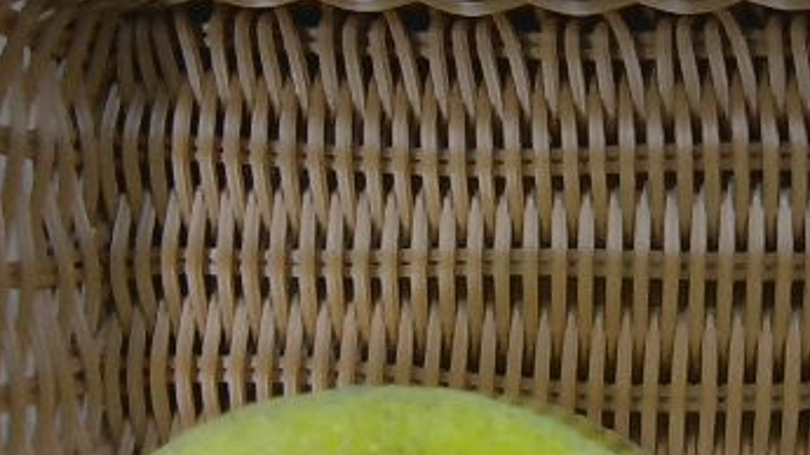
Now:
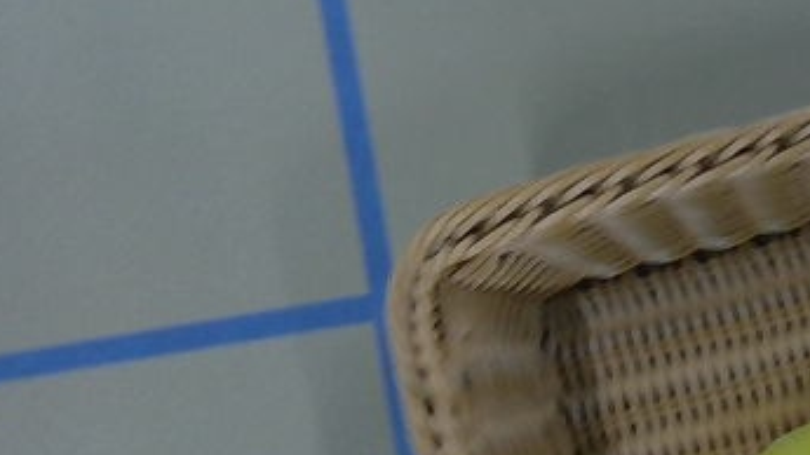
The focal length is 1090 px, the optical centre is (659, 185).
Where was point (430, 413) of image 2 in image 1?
out of view
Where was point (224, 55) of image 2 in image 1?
out of view
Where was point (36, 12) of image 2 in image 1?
out of view
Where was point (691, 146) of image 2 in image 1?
out of view
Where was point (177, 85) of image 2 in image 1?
out of view
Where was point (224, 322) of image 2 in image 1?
out of view
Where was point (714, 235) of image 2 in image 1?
out of view
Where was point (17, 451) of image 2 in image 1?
out of view
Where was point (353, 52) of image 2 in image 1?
out of view
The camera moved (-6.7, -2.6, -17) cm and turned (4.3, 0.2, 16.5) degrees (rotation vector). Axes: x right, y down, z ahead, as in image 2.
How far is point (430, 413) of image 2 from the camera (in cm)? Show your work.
In image 1: out of view, so can't triangulate
Depth ≈ 32.6 cm
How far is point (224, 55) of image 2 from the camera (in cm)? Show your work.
In image 1: out of view, so can't triangulate
Depth ≈ 39.7 cm
